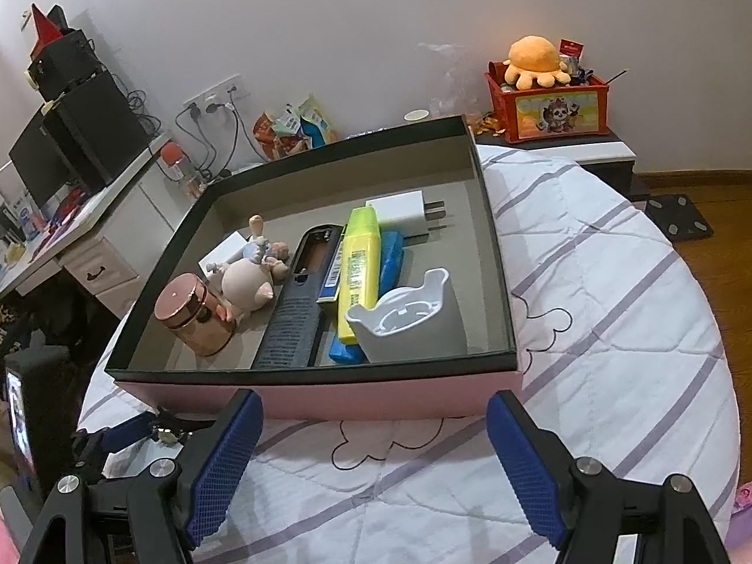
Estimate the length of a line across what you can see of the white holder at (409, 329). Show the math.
True size: about 5.3 cm
Edges: (356, 339), (459, 308)
Size in pixels = sqrt((459 - 356)^2 + (339 - 308)^2) = 108 px
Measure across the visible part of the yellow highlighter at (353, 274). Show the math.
True size: about 2.6 cm
Edges: (339, 274), (379, 276)
Size in pixels = sqrt((379 - 339)^2 + (276 - 274)^2) = 40 px
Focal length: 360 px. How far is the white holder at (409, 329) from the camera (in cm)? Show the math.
Distance from the camera = focal length * true size / size in pixels = 360 * 5.3 / 108 = 17.7 cm
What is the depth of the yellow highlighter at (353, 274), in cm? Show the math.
Distance from the camera = focal length * true size / size in pixels = 360 * 2.6 / 40 = 23.4 cm
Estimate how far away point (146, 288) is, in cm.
26.9
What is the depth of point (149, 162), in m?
1.03
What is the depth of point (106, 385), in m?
0.29
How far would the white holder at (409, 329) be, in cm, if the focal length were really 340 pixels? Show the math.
Distance from the camera = focal length * true size / size in pixels = 340 * 5.3 / 108 = 16.7 cm
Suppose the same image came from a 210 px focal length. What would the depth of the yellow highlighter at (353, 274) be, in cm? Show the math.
Distance from the camera = focal length * true size / size in pixels = 210 * 2.6 / 40 = 13.7 cm
